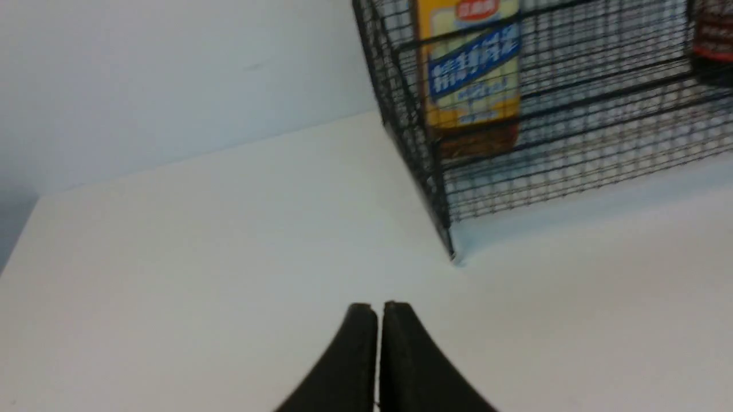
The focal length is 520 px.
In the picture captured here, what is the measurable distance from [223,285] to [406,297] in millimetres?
154

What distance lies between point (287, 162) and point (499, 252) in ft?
0.855

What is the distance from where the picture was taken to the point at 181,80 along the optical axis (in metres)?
0.547

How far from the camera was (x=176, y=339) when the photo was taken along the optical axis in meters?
0.391

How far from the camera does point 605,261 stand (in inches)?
15.16

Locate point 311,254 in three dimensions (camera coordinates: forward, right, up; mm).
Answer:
(440, -49, -36)

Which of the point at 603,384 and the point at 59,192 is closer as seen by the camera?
the point at 603,384

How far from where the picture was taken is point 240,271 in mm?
438

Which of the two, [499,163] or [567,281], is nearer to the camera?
[567,281]

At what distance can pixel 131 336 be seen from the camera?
40.0 centimetres

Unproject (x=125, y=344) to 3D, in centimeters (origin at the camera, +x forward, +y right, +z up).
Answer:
(39.5, -18.5, -10.1)

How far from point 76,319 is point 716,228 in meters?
0.511

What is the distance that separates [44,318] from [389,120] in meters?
0.361

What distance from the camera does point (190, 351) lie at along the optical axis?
0.379 m

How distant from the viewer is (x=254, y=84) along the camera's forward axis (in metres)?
0.569

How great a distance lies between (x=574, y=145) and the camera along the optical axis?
503 mm

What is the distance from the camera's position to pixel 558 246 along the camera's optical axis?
404 millimetres

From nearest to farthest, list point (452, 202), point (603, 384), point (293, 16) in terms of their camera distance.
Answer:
point (603, 384)
point (452, 202)
point (293, 16)

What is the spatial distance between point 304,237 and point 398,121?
13.9cm

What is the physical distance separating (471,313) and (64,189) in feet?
1.582

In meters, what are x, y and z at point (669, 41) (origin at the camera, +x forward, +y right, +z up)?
(0.572, 0.330, 0.189)

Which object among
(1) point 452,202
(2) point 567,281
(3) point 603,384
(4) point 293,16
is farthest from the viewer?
(4) point 293,16

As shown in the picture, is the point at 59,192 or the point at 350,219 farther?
the point at 59,192
